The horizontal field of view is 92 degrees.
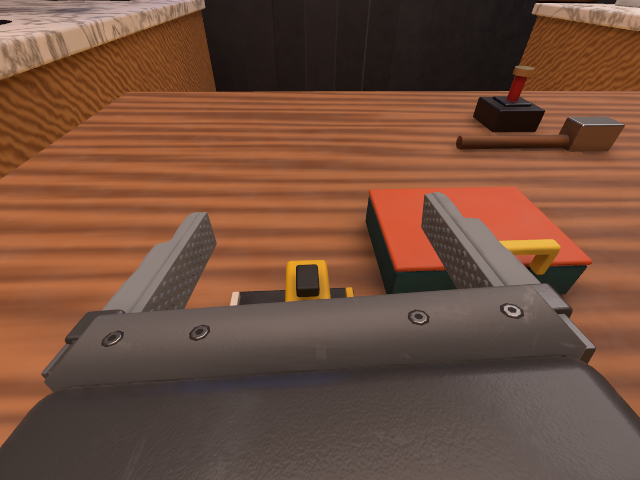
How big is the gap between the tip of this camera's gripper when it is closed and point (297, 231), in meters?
0.218

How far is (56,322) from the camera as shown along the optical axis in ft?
0.907

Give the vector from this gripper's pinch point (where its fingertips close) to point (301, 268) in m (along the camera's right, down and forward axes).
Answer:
(-0.011, 0.031, 0.058)

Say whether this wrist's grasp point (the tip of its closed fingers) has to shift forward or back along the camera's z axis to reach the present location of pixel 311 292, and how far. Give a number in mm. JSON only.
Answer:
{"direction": "forward", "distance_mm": 47}

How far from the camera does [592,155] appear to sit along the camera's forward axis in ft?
1.835

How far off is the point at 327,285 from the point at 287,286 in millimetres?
29

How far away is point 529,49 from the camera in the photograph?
2.057 metres

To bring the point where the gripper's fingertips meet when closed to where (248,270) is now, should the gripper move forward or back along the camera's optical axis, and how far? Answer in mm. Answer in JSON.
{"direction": "forward", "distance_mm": 165}

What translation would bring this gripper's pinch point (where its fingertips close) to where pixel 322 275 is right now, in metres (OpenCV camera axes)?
(0.004, 0.037, 0.067)

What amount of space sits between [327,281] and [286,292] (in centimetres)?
3.1

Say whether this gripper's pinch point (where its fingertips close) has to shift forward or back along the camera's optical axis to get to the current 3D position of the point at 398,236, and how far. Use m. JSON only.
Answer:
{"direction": "forward", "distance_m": 0.137}

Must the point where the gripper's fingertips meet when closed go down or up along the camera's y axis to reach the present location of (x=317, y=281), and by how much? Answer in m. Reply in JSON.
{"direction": "down", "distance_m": 0.039}

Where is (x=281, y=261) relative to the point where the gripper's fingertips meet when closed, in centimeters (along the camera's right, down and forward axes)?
(-4.0, 3.4, 17.6)

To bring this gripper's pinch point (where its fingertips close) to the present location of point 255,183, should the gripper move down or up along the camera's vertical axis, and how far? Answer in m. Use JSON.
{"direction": "up", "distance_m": 0.074}

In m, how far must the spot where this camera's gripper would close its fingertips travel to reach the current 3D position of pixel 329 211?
0.252

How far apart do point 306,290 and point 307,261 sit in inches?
1.46

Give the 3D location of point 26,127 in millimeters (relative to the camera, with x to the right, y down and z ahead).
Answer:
(-765, -293, 808)

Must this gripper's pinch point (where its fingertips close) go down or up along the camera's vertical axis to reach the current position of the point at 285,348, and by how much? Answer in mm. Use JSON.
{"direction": "down", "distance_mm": 34}

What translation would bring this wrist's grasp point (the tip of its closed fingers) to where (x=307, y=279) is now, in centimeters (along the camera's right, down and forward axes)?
(-0.7, 3.8, 5.0)

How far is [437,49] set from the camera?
317.3 centimetres
